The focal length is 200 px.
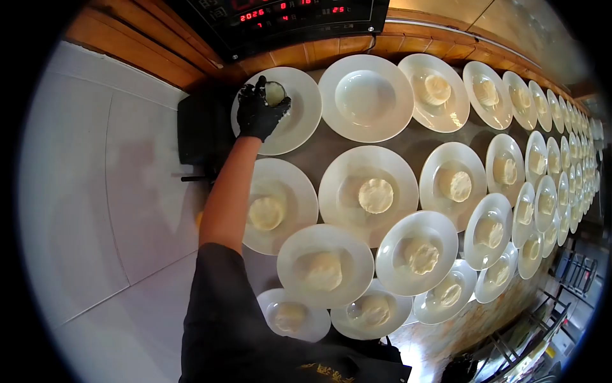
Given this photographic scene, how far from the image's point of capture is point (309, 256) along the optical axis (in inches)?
19.69

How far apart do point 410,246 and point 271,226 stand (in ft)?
1.269

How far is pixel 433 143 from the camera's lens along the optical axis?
496 mm

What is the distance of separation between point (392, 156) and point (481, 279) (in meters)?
0.565

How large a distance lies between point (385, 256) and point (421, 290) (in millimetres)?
188

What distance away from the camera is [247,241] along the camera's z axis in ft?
1.710

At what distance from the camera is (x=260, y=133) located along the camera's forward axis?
0.389 m

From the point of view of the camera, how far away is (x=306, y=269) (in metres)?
0.507

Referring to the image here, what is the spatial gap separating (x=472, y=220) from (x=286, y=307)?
612mm

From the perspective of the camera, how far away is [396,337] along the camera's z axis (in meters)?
1.436

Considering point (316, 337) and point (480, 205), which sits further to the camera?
point (316, 337)

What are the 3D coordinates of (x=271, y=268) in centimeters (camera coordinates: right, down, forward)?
(-15.2, 24.1, 59.0)

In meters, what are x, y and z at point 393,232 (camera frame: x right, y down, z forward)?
(0.188, 0.096, 0.460)

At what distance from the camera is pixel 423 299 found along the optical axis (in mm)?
492

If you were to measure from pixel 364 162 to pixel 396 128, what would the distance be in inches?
4.85

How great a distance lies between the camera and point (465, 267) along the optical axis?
47.7 cm

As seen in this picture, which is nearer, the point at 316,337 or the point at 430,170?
the point at 430,170

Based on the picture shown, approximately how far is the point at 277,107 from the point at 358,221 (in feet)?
1.089

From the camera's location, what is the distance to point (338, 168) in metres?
0.475

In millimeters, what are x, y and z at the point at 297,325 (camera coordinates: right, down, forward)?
(-65, 414, 518)
